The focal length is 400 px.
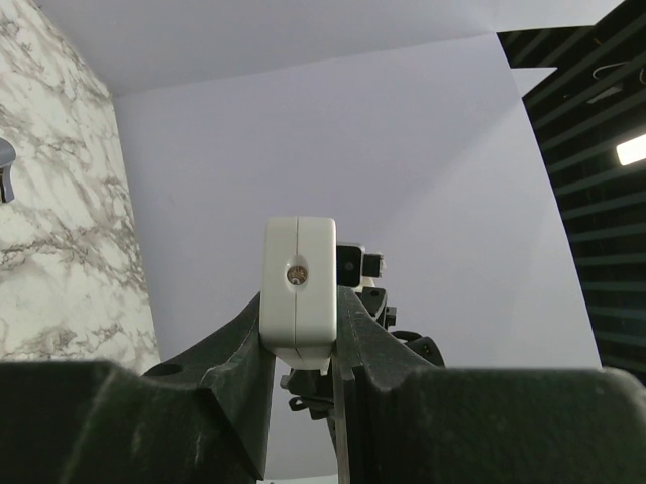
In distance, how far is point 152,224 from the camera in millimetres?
846

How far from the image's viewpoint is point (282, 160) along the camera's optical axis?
89.4cm

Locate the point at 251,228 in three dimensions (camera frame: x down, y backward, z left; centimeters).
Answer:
(-4.1, -86.8, 16.2)

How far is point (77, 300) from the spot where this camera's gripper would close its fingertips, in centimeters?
49.4

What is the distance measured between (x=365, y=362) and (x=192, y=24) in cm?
82.5

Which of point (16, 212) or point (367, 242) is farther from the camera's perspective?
point (367, 242)

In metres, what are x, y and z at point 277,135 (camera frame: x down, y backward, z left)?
(-0.254, -0.901, 0.111)

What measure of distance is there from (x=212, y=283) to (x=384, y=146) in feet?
1.609

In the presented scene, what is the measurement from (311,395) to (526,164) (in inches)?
32.93

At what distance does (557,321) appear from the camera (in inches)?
34.07

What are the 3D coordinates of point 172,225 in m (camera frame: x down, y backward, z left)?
(-0.046, -0.851, 0.331)

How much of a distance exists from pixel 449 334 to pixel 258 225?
479 mm

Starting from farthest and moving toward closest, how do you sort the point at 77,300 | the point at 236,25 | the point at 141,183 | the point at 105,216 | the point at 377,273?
1. the point at 141,183
2. the point at 236,25
3. the point at 105,216
4. the point at 77,300
5. the point at 377,273

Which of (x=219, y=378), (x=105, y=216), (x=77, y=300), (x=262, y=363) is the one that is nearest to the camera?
(x=219, y=378)

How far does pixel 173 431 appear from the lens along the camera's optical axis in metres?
0.052

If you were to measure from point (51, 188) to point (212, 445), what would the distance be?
0.583m

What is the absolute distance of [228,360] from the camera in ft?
0.269

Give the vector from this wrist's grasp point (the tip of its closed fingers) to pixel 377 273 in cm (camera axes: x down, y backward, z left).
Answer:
(0.7, -23.6, -5.6)

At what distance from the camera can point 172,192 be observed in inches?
33.92

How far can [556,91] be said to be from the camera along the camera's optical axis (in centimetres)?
233.3

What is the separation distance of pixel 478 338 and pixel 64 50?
3.132ft

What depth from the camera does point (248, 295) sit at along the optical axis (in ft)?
2.779

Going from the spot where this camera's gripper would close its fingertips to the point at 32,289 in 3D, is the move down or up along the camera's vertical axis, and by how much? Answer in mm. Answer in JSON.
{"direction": "down", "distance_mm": 29}

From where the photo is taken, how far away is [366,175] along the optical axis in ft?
2.942

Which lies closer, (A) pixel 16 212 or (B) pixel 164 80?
(A) pixel 16 212

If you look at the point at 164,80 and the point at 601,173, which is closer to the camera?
the point at 164,80

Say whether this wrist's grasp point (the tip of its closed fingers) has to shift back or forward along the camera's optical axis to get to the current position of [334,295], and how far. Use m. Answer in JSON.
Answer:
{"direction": "back", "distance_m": 0.046}
